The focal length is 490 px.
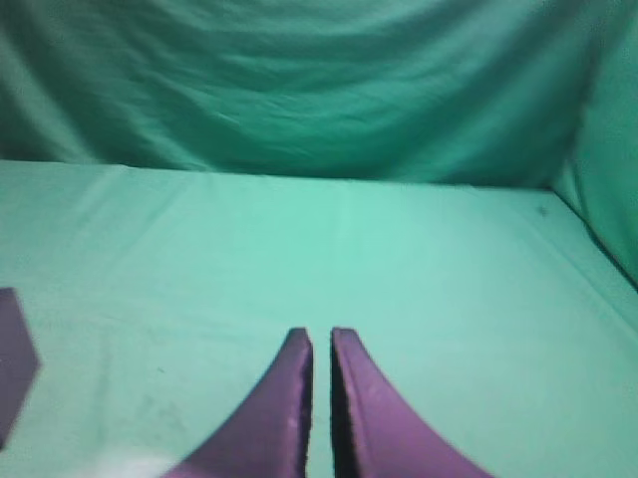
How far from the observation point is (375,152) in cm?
69.1

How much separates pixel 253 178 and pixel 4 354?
0.433 metres

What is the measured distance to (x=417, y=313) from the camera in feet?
1.492

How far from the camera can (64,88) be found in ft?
2.255

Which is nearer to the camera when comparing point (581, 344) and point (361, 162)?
point (581, 344)

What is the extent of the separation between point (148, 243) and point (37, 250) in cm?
11.9

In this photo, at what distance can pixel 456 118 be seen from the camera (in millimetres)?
647

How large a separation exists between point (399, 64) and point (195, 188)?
12.76 inches

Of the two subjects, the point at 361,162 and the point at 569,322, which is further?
the point at 361,162

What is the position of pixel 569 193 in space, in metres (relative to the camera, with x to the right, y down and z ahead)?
(0.321, -0.035, 0.636)

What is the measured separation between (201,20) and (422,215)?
0.369m

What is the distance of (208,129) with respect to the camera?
700 mm

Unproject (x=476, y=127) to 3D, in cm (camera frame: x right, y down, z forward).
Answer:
(20.5, -12.4, 65.2)

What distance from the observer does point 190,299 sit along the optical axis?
18.67 inches

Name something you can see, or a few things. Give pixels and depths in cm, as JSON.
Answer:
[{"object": "cube groove", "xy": [15, 362], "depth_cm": 35.0}]

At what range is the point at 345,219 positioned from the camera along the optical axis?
0.614 m

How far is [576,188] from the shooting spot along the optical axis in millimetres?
619

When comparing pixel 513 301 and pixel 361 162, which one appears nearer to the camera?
pixel 513 301
